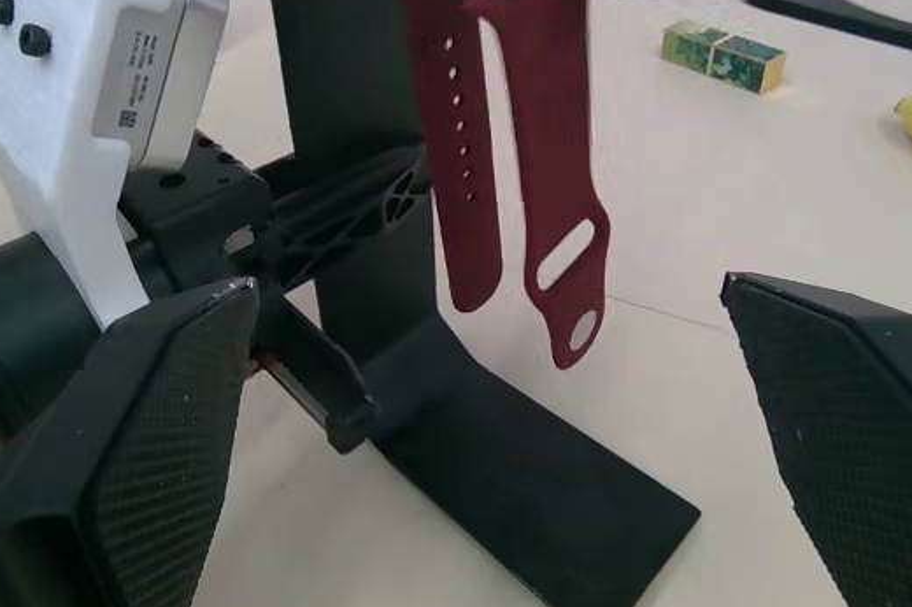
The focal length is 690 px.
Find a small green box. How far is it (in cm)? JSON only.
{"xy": [714, 53], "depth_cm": 42.0}
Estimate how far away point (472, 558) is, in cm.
20.9
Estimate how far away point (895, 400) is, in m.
0.066
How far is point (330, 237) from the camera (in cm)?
17.9
